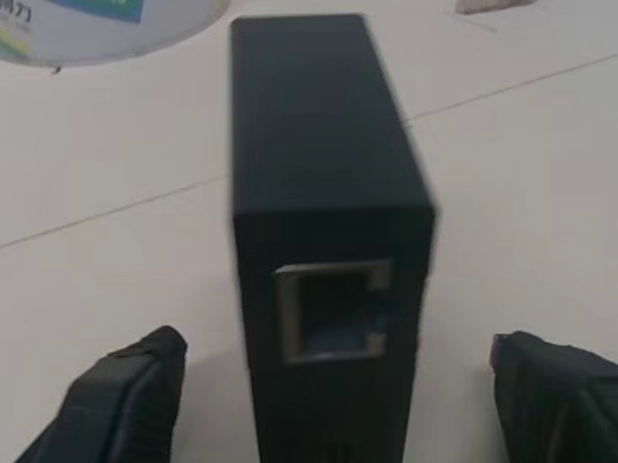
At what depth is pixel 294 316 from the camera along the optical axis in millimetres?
72

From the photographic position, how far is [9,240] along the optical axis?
155mm

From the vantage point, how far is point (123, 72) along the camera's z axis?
22.6cm

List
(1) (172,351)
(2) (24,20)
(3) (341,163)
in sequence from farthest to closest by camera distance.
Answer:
(2) (24,20), (1) (172,351), (3) (341,163)

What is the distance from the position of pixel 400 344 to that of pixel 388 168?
0.02 meters

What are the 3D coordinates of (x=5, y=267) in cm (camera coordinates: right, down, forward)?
(-6.9, 0.8, 14.9)

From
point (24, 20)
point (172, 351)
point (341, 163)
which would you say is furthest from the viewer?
point (24, 20)

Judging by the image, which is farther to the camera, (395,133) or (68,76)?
(68,76)

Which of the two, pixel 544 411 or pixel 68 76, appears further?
pixel 68 76

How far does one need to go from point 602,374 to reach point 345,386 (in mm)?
30

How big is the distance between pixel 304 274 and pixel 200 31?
196 mm

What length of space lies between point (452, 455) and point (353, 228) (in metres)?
0.05

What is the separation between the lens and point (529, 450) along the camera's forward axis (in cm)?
8.8

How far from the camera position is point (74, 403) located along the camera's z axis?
0.237 ft

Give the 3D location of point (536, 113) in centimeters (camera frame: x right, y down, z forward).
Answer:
(6.3, -3.2, 19.0)

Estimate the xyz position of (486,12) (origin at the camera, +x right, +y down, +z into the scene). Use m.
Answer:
(0.062, -0.077, 0.245)

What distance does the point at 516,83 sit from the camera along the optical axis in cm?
20.5

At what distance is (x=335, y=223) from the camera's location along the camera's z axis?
0.07m

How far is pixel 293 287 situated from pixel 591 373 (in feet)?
0.12

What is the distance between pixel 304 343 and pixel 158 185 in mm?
106

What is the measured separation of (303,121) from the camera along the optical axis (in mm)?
79

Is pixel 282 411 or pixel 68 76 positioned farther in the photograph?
pixel 68 76

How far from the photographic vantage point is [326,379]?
7.6cm
